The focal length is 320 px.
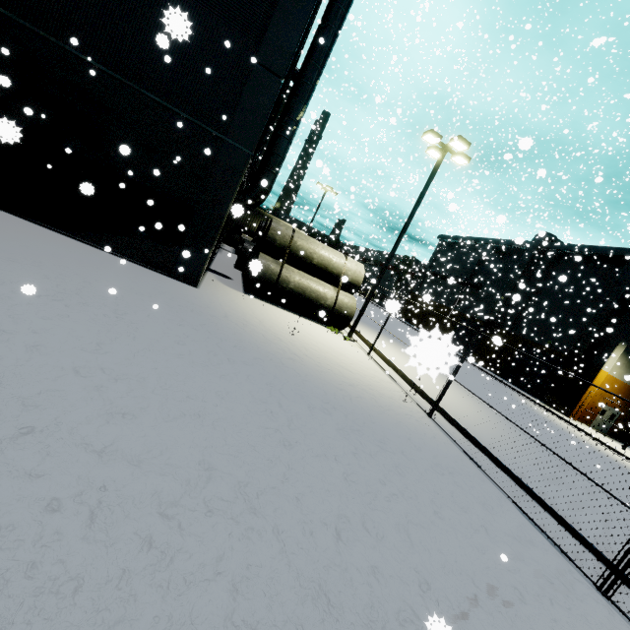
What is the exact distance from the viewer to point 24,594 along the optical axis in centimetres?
209

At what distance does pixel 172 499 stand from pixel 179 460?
0.54m

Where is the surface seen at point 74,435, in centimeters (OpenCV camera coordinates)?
(-258, 129, 337)

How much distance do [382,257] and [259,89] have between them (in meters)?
63.2

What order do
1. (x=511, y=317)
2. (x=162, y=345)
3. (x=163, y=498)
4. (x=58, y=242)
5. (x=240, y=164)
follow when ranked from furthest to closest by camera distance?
(x=511, y=317) → (x=240, y=164) → (x=58, y=242) → (x=162, y=345) → (x=163, y=498)

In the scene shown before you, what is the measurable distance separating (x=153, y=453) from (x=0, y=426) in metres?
1.42

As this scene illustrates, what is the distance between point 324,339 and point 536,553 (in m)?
9.16

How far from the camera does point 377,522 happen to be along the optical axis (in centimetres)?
429

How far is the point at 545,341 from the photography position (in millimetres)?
32219

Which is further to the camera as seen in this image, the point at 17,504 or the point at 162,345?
the point at 162,345

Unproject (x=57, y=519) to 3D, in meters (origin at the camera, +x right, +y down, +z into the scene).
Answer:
(-2.11, 1.67, 2.58)

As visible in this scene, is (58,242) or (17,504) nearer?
(17,504)

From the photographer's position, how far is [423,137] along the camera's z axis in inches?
559

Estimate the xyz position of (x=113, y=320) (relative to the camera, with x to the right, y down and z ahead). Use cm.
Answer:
(-399, 11, 625)

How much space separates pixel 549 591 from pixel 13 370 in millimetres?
7915

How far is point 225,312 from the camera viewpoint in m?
10.3

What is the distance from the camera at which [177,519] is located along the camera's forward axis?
3.05 meters

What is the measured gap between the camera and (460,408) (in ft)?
40.1

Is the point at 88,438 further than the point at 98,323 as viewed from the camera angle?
No

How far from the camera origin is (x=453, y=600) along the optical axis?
11.9 ft

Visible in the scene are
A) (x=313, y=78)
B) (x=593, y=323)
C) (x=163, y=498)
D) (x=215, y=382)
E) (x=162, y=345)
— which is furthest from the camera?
(x=593, y=323)

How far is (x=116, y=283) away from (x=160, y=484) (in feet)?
21.5

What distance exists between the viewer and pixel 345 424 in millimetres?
6633
